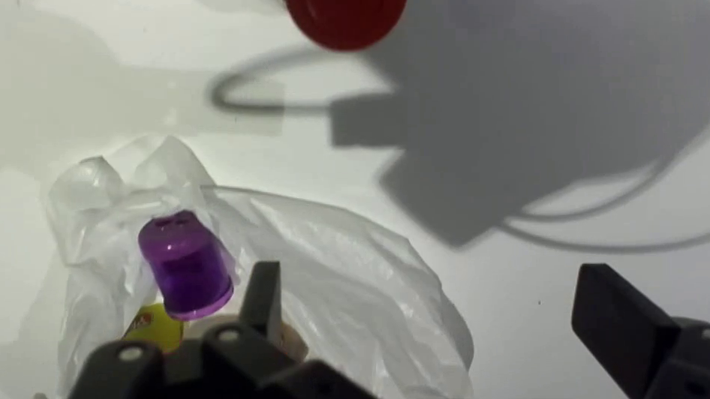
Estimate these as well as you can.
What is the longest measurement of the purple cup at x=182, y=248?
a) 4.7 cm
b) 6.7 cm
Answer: b
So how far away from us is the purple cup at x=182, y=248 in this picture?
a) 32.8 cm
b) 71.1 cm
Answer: a
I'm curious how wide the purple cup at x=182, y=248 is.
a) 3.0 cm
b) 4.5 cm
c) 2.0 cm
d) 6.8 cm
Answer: b
